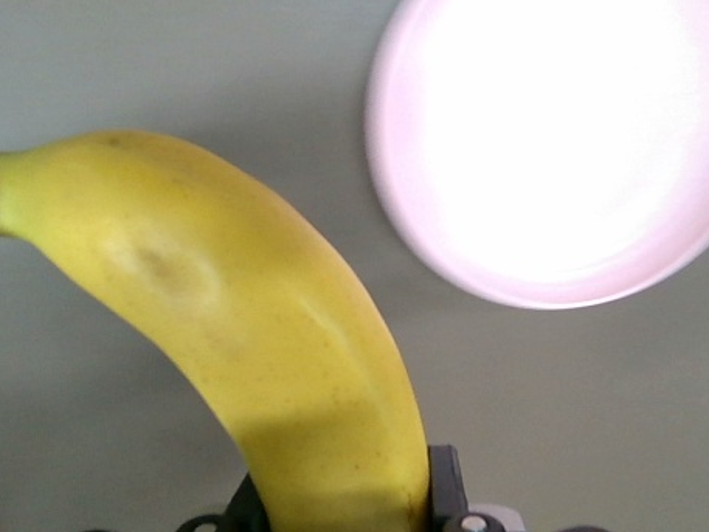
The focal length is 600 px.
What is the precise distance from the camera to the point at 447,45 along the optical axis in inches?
11.38

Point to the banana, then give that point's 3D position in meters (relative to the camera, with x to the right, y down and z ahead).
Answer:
[253, 334], at (-0.018, 0.013, 0.112)

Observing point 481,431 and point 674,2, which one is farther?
point 481,431

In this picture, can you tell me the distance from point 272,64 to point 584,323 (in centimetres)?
22.9

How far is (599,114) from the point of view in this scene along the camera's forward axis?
30.0 cm

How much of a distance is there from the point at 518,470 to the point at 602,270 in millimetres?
149

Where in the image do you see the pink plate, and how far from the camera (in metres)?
[582,101], 0.298 metres

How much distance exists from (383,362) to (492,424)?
27.9 centimetres

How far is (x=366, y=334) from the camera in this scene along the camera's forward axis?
0.119 meters

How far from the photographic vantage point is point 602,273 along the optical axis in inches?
12.70

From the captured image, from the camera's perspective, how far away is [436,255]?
12.44 inches

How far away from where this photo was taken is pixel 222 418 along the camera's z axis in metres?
0.124

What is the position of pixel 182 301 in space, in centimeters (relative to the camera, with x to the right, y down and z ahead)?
(-3.1, 0.6, 11.1)

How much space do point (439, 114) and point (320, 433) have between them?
21.9 centimetres

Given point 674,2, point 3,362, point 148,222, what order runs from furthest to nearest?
point 3,362 > point 674,2 > point 148,222

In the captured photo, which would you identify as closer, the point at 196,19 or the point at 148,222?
the point at 148,222

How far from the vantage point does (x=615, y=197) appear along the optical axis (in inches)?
12.35

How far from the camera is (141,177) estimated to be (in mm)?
115

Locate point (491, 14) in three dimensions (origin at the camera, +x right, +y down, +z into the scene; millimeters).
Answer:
(66, -122, 285)
